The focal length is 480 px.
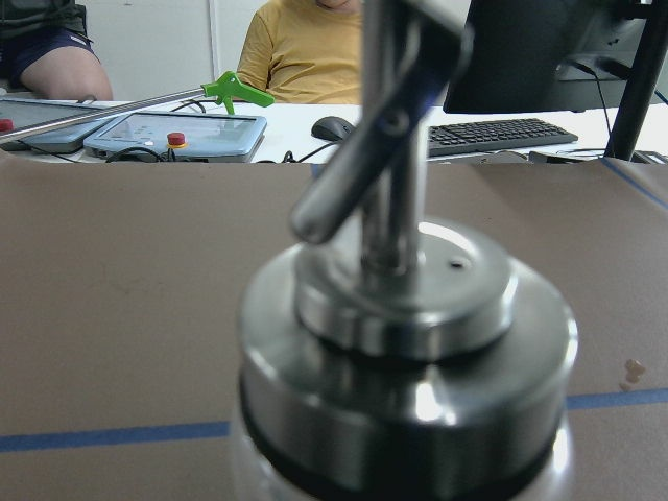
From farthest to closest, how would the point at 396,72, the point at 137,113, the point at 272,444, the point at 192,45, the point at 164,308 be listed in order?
1. the point at 192,45
2. the point at 137,113
3. the point at 164,308
4. the point at 272,444
5. the point at 396,72

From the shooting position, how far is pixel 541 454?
0.141 meters

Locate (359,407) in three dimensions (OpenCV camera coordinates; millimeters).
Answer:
(6, 40, 123)

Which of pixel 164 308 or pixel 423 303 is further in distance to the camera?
pixel 164 308

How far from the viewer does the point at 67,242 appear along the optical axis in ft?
1.389

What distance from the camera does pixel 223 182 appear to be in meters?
0.553

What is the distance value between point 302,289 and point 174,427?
171mm

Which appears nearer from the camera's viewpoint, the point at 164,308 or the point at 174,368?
the point at 174,368

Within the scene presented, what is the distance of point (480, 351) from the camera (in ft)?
0.445

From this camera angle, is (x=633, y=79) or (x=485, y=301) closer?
(x=485, y=301)

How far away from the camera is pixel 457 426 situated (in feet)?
0.401

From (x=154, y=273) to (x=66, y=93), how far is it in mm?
1123

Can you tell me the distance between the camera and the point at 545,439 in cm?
14.0

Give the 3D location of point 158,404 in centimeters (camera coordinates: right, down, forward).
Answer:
(-10.2, 9.0, 27.8)

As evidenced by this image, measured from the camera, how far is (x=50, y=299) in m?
0.355

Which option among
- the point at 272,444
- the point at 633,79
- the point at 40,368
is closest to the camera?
the point at 272,444

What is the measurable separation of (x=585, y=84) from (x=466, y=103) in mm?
217

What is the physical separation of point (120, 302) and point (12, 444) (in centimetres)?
12.3

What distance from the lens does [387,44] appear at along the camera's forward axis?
11.4cm

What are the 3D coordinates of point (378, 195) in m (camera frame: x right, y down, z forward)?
(0.012, -0.015, 0.133)

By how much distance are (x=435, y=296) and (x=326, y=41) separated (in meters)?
1.445

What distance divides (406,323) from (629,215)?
51.4cm

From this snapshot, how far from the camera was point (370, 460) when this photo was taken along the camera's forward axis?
0.411ft
